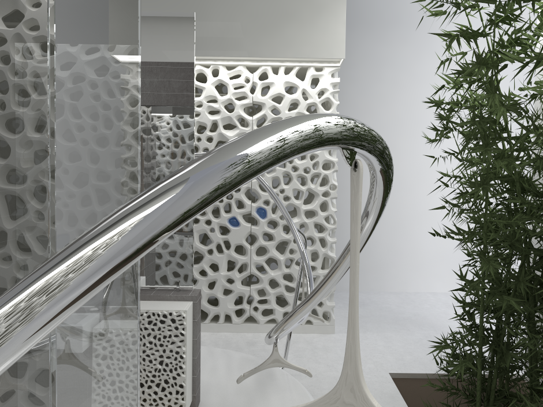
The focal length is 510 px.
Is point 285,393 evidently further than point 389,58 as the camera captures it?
No

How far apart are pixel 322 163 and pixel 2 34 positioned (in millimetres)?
4834

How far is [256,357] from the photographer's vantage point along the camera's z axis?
17.2 feet

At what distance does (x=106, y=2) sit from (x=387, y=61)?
7055 mm

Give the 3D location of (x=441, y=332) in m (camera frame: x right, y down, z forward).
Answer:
(2.03, 1.55, 6.11)

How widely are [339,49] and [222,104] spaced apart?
1.47 metres

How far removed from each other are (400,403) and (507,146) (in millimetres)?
5422

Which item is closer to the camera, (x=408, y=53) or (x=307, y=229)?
(x=307, y=229)

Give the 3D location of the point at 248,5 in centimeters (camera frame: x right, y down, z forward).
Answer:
(-25, -211, 544)

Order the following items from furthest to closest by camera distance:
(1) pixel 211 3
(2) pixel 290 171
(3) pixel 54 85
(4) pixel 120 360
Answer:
(2) pixel 290 171
(1) pixel 211 3
(4) pixel 120 360
(3) pixel 54 85

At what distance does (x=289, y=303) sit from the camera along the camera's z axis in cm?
604

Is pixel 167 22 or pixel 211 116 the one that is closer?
pixel 167 22

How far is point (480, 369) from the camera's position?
10.8 feet

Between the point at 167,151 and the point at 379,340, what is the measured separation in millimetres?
3477

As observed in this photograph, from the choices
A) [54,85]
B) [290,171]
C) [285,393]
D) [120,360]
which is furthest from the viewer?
[290,171]

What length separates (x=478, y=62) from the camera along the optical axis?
2592 mm

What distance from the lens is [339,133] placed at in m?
0.81

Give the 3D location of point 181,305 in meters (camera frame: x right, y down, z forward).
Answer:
(-0.61, 0.69, 3.49)

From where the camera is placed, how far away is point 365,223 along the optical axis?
63.0 inches

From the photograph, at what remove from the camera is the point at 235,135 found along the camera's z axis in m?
5.91

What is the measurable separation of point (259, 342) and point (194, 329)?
221cm

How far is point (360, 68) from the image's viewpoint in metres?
8.10

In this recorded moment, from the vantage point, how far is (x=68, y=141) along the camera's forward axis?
135cm
